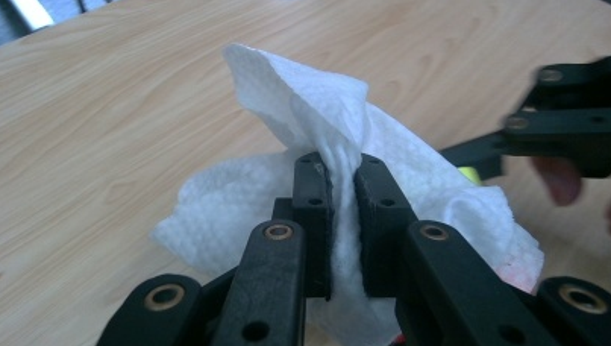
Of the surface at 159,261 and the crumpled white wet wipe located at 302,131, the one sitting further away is the surface at 159,261.
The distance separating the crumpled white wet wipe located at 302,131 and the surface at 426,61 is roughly 9.2 inches.
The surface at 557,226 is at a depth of 8.5 inches.
